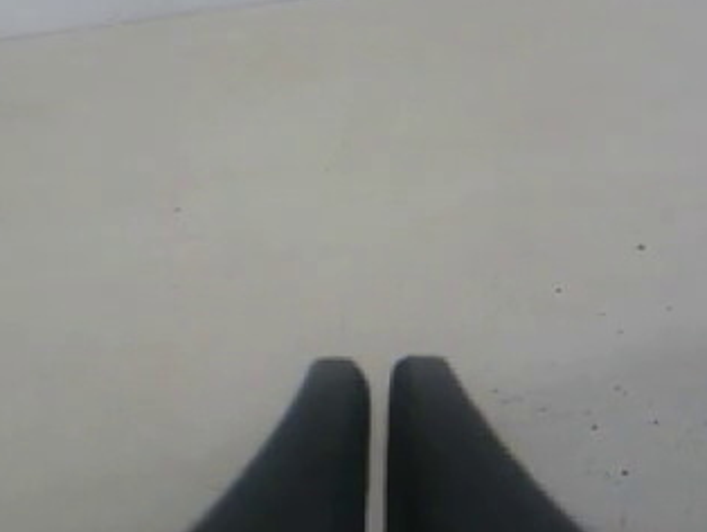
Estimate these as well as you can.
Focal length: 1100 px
Given pixel (638, 163) and pixel (316, 21), the farther one from the lens is pixel (316, 21).
The front-to-back separation from pixel (604, 258) back to pixel (61, 41) is 8.3 inches.
In this image, the depth of pixel (359, 5) is roughly 26.5 inches.
The distance from the camera to pixel (14, 102) is 23.7 inches.
